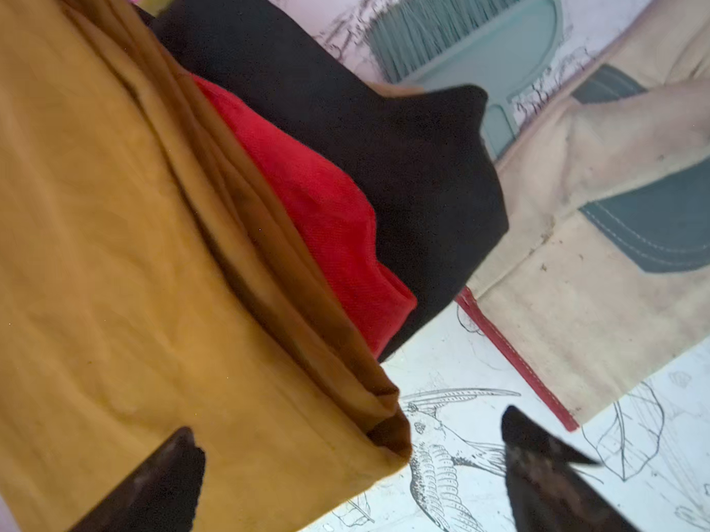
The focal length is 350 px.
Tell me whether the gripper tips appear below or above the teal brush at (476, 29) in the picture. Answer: In the picture, the gripper tips are below the teal brush at (476, 29).
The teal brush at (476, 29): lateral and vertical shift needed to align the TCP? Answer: 8.7cm to the right and 10.9cm up to line up with the teal brush at (476, 29).
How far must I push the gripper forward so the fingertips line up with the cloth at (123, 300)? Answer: Estimated 6.9cm.
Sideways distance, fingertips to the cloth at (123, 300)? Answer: It comes to 10.5cm to the left.
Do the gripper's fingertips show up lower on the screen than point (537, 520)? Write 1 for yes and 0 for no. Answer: 0.
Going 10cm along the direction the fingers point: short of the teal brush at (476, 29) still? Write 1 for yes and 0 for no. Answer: 1
